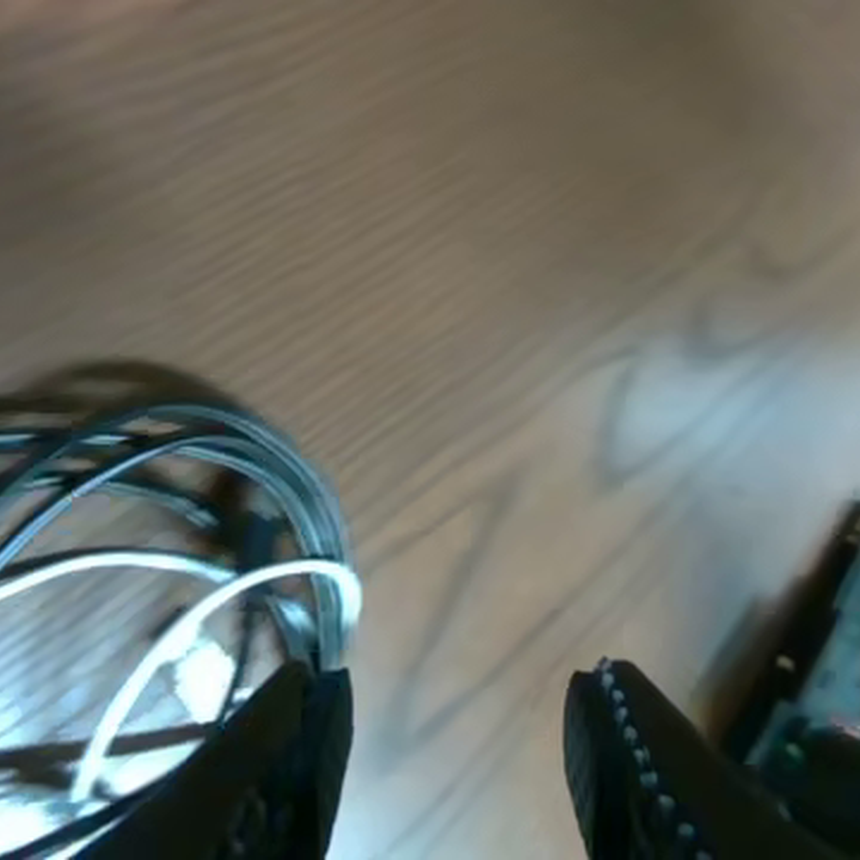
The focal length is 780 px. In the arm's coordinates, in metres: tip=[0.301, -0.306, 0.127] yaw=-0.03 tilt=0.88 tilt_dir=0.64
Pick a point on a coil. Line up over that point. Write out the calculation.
Coil: pixel (1, 588)
Spot straight below the gripper: (84, 577)
Offset right in the image ≈ -0.020 m
Offset up in the image ≈ -0.001 m
Image right, in the arm's axes = (cos(yaw), sin(yaw)) = (cos(-0.03), sin(-0.03)) = (1.000, -0.030)
Image up, in the arm's axes = (-sin(yaw), cos(yaw)) = (0.030, 1.000)
Move = offset right × image right + offset up × image up = -0.020 × (1.000, -0.030) + (-0.001) × (0.030, 1.000) = (-0.020, 0.000) m
New position = tip + move = (0.301, -0.306) + (-0.020, 0.000) = (0.281, -0.306) m
Distance to move = √((-0.020)² + 0.000²) = 0.02000 m
Lined up already (within 0.02 m)? 0.02000 ≥ 0.02, so no
